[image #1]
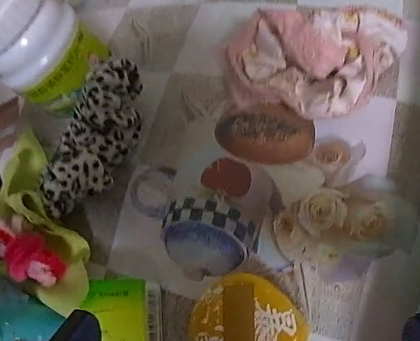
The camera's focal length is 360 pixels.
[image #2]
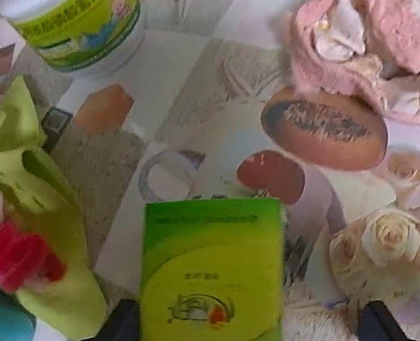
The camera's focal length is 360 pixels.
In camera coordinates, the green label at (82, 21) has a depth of 142 mm.
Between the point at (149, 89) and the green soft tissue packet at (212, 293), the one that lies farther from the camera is the point at (149, 89).
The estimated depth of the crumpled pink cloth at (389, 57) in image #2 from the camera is 119 mm.
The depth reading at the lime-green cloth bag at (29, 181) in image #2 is 133 mm.
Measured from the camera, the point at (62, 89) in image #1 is 191 mm away.
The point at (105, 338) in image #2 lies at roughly 87 mm from the camera.
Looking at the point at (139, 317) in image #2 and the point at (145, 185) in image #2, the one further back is the point at (145, 185) in image #2.
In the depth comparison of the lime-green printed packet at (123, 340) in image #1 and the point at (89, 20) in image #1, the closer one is the lime-green printed packet at (123, 340) in image #1.
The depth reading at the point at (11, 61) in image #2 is 210 mm.
